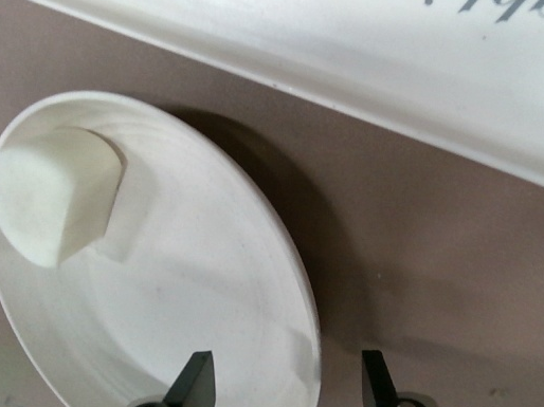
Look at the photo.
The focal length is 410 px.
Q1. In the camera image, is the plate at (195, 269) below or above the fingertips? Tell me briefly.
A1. The plate at (195, 269) appears above the fingertips in the camera image.

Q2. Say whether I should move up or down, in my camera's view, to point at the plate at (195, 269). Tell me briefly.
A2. Up in the wrist-cam view.

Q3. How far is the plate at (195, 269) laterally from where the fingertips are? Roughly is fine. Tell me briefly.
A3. Something like 45 millimeters left.

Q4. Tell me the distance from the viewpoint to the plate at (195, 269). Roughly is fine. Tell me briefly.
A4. Looks like 194 millimeters.

